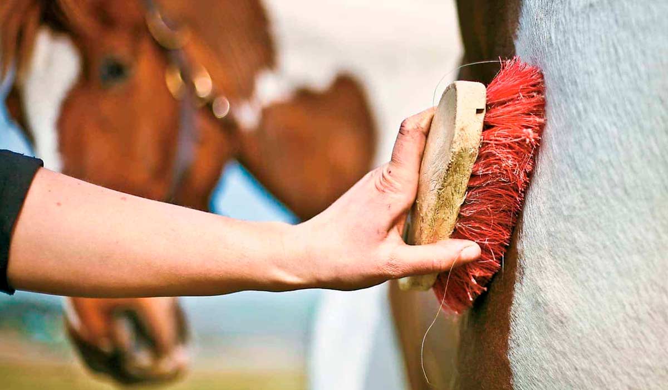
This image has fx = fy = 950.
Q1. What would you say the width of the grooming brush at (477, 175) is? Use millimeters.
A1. 83

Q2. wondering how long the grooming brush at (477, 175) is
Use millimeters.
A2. 200

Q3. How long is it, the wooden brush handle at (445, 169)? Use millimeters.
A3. 165

